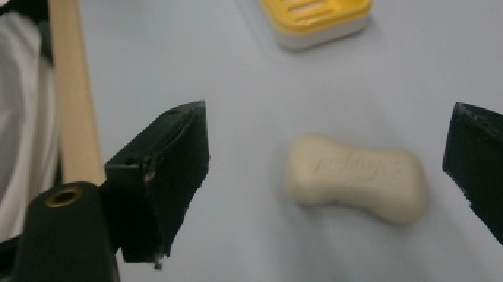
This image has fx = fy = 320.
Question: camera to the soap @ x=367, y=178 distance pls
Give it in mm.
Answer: 199 mm.

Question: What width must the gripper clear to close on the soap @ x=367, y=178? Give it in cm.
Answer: 3.8 cm.

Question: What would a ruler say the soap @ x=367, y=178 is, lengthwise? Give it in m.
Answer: 0.090 m.

